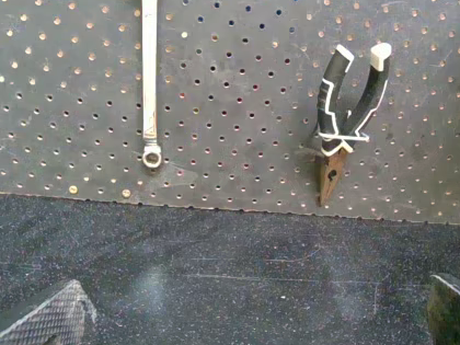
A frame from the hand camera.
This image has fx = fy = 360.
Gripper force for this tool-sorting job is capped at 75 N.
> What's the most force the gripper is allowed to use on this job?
The gripper may use at most 75 N.
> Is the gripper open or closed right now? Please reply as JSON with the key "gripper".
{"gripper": "open"}
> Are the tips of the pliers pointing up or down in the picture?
The tips of the pliers are pointing down.
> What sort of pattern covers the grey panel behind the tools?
It is covered in a regular pattern of small round holes.
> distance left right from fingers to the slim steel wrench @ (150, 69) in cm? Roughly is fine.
left by 10 cm
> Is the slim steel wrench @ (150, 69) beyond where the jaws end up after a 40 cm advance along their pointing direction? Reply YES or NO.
NO
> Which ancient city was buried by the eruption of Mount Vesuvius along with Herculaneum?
Pompeii was buried along with Herculaneum when Mount Vesuvius erupted in AD 79.
